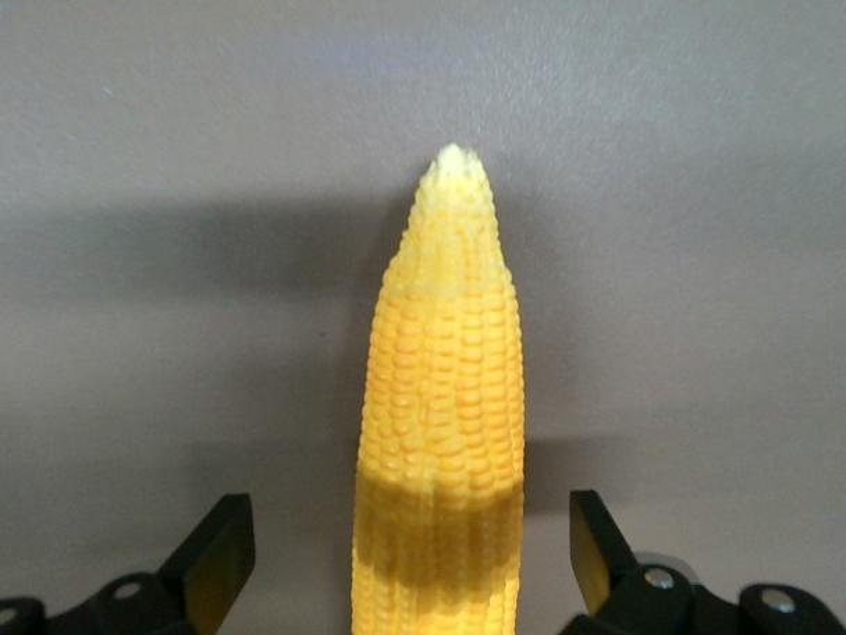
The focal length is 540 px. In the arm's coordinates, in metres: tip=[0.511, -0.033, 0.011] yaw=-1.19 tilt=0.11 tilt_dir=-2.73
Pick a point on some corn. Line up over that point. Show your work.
Corn: at (437, 534)
Going straight down, the gripper lands at: (413, 499)
Gap right in the image ≈ 0.008 m
Gap up in the image ≈ 0.009 m (measured parallel to the ground, though from here the point appears below the landing spot)
Image right, in the arm's axes = (cos(yaw), sin(yaw)) = (cos(-1.19), sin(-1.19)) = (0.372, -0.928)
Image up, in the arm's axes = (-sin(yaw), cos(yaw)) = (0.928, 0.372)
Move = gap right * image right + gap up * image up = 0.008 * (0.372, -0.928) + 0.009 * (0.928, 0.372) = (0.011, -0.004) m
Target = tip + move = (0.511, -0.033) + (0.011, -0.004) = (0.522, -0.037) m
Length of the move = sqrt(0.011^2 + (-0.004)^2) = 0.012 m
Lined up before moving (within 0.02 m)? 0.012 < 0.02, so yes
